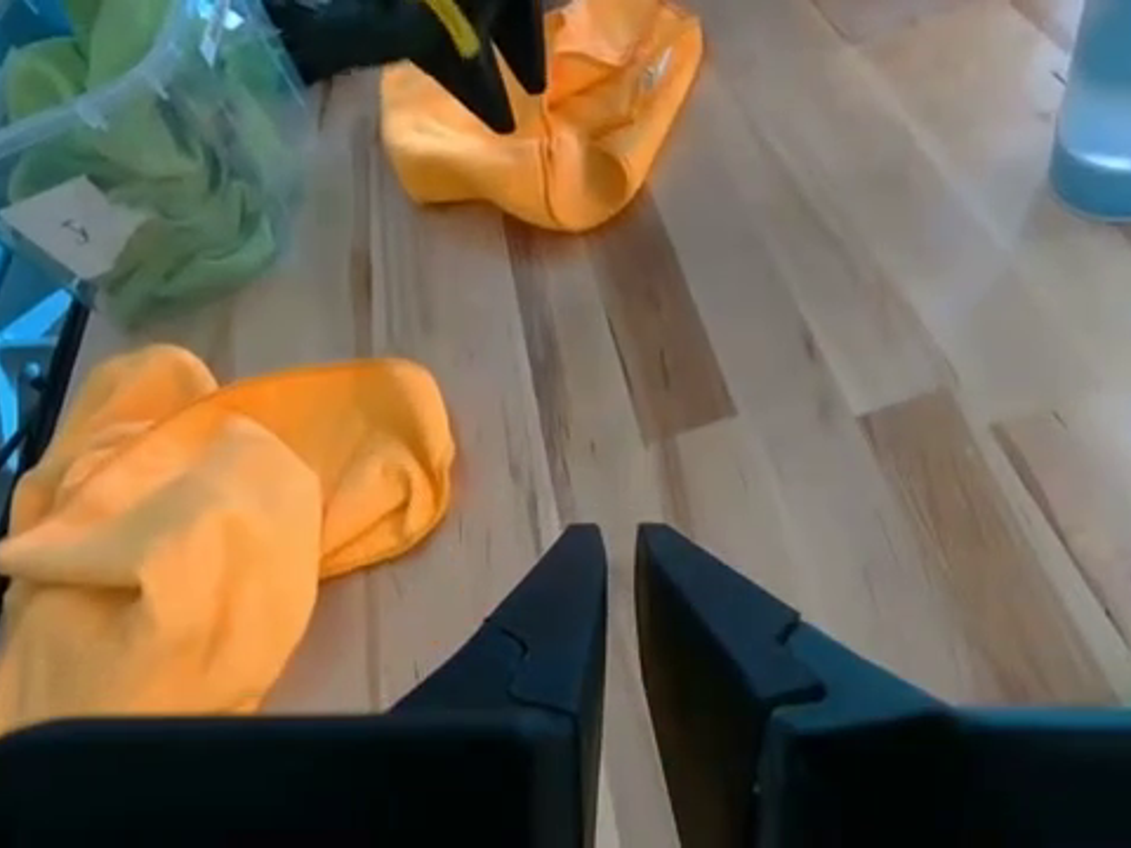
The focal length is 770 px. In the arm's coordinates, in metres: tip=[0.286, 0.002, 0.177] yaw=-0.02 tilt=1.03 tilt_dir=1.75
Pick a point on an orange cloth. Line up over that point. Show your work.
Orange cloth: pixel (213, 495)
Spot straight below the gripper: (765, 803)
Gap right in the image ≈ -0.214 m
Gap up in the image ≈ 0.126 m
Image right, in the arm's axes = (cos(yaw), sin(yaw)) = (cos(-0.02), sin(-0.02)) = (1.000, -0.020)
Image up, in the arm's axes = (-sin(yaw), cos(yaw)) = (0.020, 1.000)
Move = gap right × image right + gap up × image up = -0.214 × (1.000, -0.020) + 0.126 × (0.020, 1.000) = (-0.211, 0.130) m
Target = tip + move = (0.286, 0.002) + (-0.211, 0.130) = (0.075, 0.132) m
Length of the move = √((-0.211)² + 0.130²) = 0.248 m
Lined up already (within 0.02 m)? 0.248 ≥ 0.02, so no
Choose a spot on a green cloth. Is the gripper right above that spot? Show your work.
Green cloth: pixel (187, 156)
Spot straight below the gripper: (765, 803)
Gap right in the image ≈ -0.264 m
Gap up in the image ≈ 0.337 m
Image right, in the arm's axes = (cos(yaw), sin(yaw)) = (cos(-0.02), sin(-0.02)) = (1.000, -0.020)
Image up, in the arm's axes = (-sin(yaw), cos(yaw)) = (0.020, 1.000)
Move = gap right × image right + gap up × image up = -0.264 × (1.000, -0.020) + 0.337 × (0.020, 1.000) = (-0.257, 0.342) m
Target = tip + move = (0.286, 0.002) + (-0.257, 0.342) = (0.029, 0.344) m
Length of the move = √((-0.257)² + 0.342²) = 0.428 m
Lined up (within 0.02 m)? 0.428 ≥ 0.02, so no
